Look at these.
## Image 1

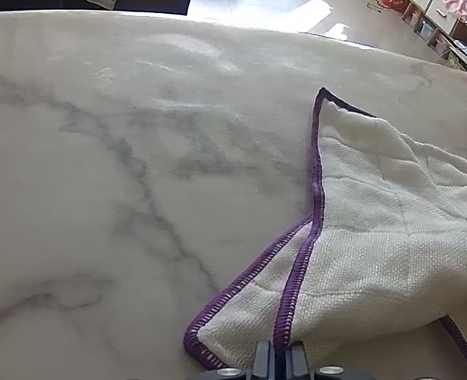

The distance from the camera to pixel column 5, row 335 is 15.1 centimetres.
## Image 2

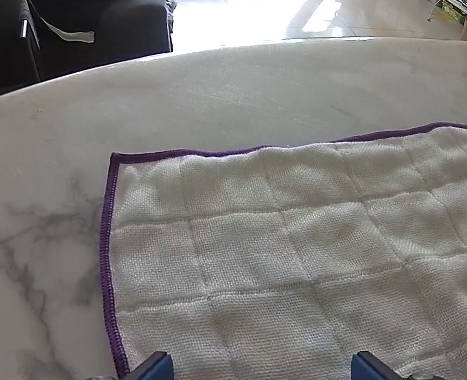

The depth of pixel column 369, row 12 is 230.6 centimetres.
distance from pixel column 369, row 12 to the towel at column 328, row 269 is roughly 255.6 centimetres
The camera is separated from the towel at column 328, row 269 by 19.0 centimetres.
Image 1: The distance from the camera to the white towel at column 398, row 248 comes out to 18.2 centimetres.
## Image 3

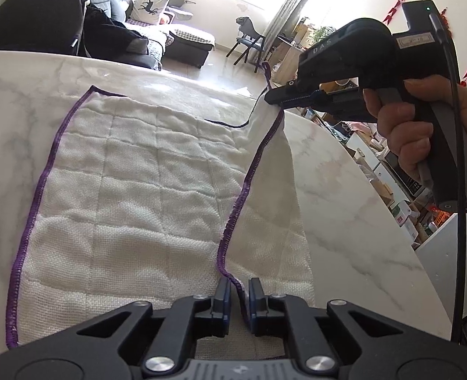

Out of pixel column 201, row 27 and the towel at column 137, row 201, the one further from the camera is pixel column 201, row 27.
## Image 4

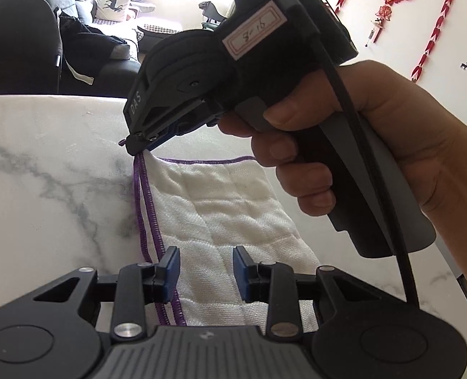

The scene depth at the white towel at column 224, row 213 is 24.1 centimetres.
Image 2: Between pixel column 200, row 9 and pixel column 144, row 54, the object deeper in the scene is pixel column 200, row 9.
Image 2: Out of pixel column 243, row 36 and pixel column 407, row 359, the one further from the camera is pixel column 243, row 36.
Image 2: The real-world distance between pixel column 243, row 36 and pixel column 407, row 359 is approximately 202.9 centimetres.
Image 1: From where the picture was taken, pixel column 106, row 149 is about 24.0 centimetres away.
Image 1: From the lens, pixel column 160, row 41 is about 34.7 centimetres away.
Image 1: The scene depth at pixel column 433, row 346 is 18.6 centimetres.
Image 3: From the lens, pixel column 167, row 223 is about 18.8 centimetres away.
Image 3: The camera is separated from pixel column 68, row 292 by 12.1 centimetres.
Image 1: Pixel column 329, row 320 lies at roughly 15.9 centimetres from the camera.
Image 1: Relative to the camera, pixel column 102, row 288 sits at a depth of 17.8 centimetres.
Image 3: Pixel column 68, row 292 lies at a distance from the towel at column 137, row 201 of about 8.7 centimetres.
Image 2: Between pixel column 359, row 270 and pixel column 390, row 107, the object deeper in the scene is pixel column 390, row 107.
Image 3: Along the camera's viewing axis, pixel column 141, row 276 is 15.0 centimetres out.
